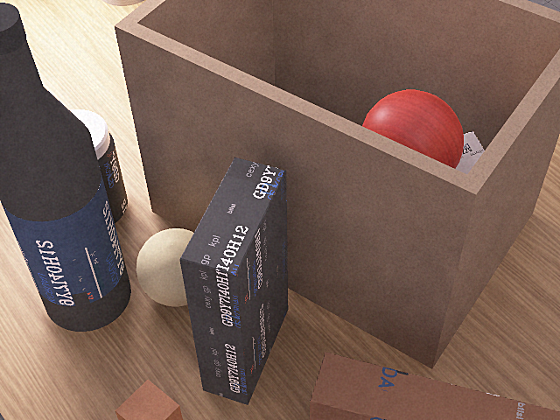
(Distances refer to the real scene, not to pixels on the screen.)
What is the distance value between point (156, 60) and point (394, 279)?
0.24 meters

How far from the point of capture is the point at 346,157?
1.893 feet

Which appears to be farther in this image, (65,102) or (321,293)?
(65,102)

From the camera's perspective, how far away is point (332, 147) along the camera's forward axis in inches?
22.79

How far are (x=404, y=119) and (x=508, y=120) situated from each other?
84mm

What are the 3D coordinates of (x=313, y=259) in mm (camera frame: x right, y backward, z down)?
(27, -691, 40)

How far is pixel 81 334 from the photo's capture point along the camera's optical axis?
721 mm

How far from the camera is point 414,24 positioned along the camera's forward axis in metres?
0.72

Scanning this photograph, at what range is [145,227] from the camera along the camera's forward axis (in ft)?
2.61

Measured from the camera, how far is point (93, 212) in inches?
24.75

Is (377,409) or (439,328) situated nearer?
(377,409)

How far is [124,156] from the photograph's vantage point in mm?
854

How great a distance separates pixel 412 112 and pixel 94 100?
41.1cm

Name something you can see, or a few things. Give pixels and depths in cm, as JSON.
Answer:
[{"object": "bottle", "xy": [56, 194], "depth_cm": 59.0}, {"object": "box", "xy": [238, 278], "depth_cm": 54.7}]

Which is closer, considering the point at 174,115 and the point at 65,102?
the point at 174,115

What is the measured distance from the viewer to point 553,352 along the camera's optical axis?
0.70 metres

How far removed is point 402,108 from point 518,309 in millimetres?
223

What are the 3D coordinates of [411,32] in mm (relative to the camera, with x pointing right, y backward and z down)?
(113, -724, -151)
